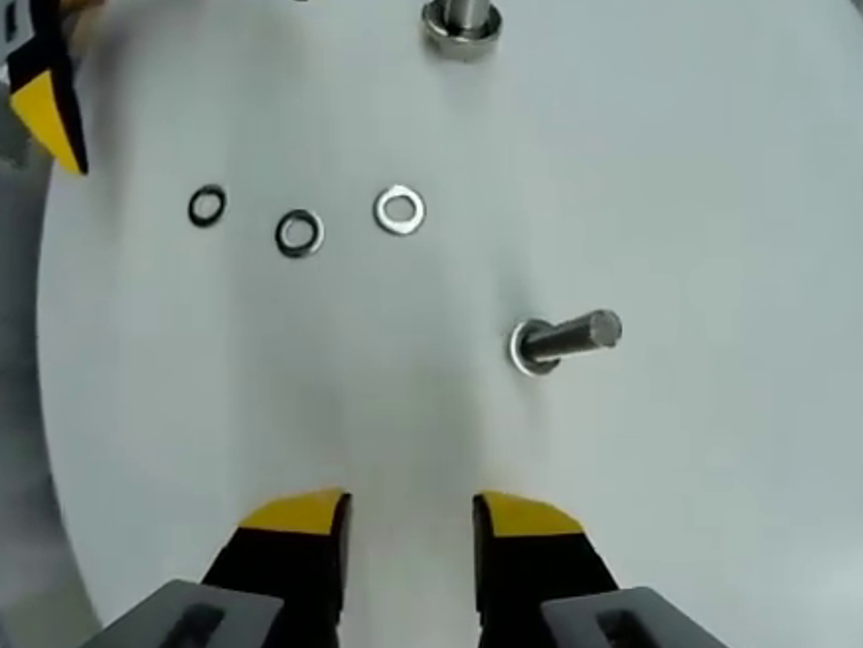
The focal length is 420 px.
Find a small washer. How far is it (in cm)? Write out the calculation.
Pixel: (390, 194)
Endpoints: (374, 209), (423, 209)
Apparent size = 423 - 374 = 49 px
Physical size ≈ 1.8 cm
Distance from the camera = focal length · physical size / apparent size = 420 · 1.8 / 49 = 15.4 cm
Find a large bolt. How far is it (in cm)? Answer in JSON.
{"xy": [461, 18], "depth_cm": 14.3}
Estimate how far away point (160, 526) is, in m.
0.137
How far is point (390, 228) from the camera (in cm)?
15.1
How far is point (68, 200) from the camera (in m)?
0.160
